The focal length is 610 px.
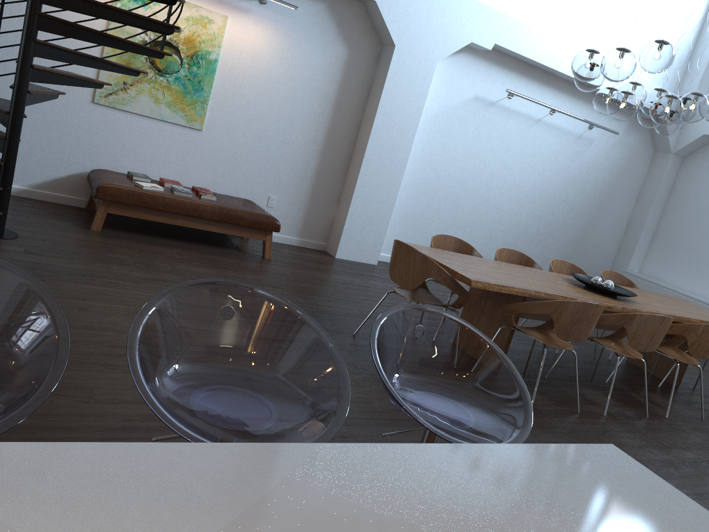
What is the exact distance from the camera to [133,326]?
1336 millimetres

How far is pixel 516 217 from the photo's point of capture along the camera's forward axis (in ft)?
29.3

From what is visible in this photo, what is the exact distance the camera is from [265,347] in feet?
5.28

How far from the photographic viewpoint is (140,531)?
2.79 feet

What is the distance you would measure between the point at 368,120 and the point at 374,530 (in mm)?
6611

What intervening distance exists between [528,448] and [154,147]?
5.80 metres

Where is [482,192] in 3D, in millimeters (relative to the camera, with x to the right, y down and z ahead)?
(1779, -1022, 8506)

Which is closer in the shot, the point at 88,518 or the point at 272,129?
the point at 88,518

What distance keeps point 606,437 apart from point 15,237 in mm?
4573

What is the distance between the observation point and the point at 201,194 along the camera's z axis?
20.2 ft

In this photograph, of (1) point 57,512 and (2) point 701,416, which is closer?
(1) point 57,512

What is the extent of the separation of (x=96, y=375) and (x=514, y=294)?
9.20ft

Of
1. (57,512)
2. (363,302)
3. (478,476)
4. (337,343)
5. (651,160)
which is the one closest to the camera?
(57,512)

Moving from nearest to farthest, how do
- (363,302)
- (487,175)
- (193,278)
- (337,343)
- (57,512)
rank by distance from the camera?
(57,512), (337,343), (193,278), (363,302), (487,175)

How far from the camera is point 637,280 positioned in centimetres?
953

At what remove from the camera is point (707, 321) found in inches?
220

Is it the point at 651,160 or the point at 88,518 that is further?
the point at 651,160

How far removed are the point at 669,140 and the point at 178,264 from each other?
25.6 feet

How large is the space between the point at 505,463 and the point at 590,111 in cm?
857

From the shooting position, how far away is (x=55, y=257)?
15.0ft

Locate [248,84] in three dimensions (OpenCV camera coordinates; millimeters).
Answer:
(-1152, -1970, 6655)

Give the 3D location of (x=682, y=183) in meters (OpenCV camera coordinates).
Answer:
(5.14, -1.29, 9.62)

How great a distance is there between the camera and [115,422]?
2.67 metres
